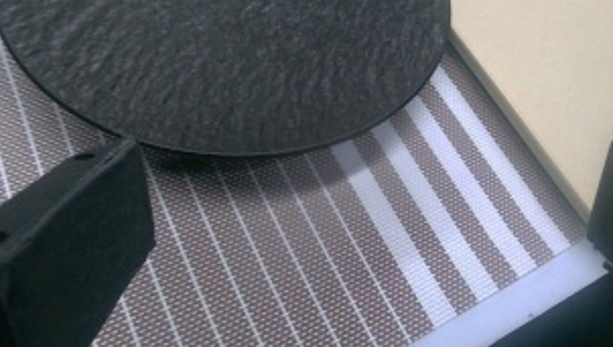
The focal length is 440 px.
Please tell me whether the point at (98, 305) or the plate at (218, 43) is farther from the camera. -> plate at (218, 43)
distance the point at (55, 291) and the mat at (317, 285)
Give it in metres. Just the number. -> 0.118
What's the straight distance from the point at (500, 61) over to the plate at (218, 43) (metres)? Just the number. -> 0.145
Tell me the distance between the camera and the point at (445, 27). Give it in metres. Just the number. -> 0.215
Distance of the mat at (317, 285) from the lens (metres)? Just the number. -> 0.172
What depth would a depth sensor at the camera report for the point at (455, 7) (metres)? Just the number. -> 0.247
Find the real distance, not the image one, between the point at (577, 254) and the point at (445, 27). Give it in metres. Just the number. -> 0.125
